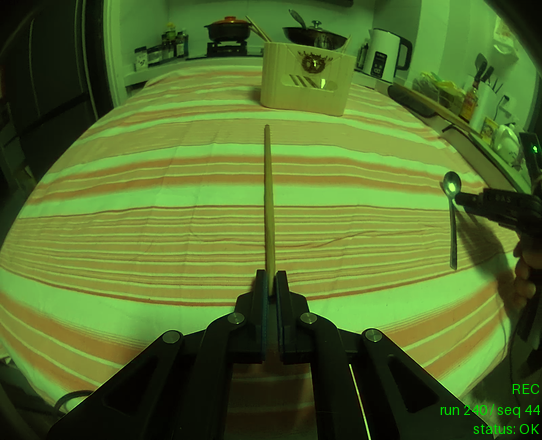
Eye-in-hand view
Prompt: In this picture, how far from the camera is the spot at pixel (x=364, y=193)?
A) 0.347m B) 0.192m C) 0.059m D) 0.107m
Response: B)

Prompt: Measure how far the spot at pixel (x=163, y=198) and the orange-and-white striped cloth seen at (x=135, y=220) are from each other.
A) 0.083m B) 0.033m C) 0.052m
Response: B)

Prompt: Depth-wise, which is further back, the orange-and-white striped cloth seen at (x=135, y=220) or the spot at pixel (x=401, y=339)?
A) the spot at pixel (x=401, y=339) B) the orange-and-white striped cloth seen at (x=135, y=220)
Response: B)

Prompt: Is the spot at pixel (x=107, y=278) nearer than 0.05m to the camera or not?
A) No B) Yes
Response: A)

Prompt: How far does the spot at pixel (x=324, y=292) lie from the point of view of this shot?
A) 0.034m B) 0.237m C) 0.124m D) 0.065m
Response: C)

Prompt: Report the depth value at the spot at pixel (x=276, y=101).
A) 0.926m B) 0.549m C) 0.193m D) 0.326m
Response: D)

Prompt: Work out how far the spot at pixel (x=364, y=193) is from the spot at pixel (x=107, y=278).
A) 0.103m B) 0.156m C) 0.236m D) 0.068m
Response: C)

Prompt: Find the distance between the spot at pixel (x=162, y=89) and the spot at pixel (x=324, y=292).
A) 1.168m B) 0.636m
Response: B)

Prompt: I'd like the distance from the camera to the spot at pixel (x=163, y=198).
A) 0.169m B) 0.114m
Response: A)

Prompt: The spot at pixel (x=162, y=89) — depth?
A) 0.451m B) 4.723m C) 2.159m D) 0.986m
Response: A)

